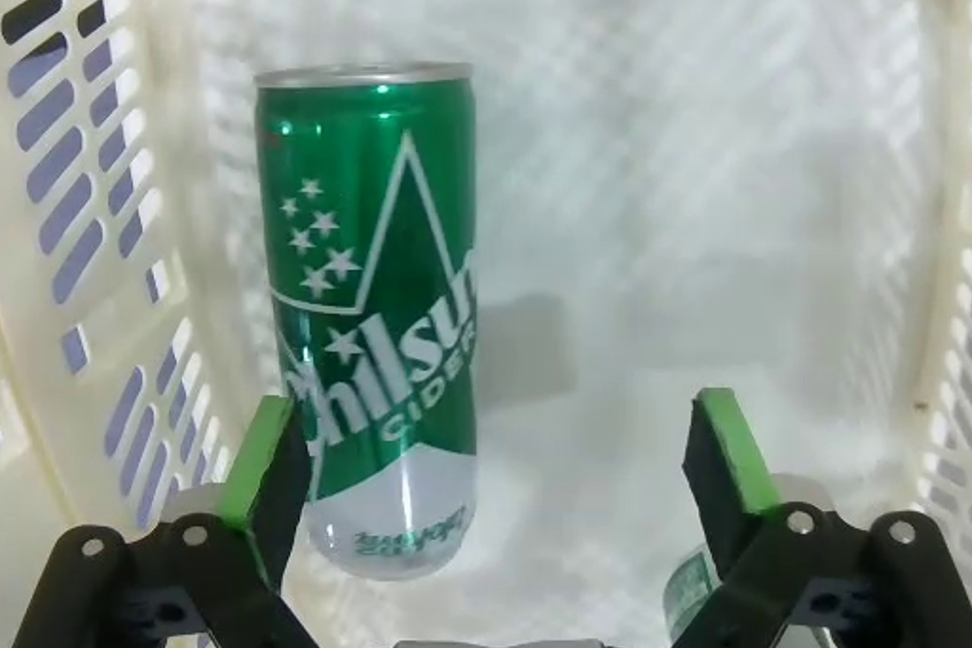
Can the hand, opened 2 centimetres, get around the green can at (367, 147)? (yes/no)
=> no
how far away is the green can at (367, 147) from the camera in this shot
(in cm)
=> around 13 centimetres
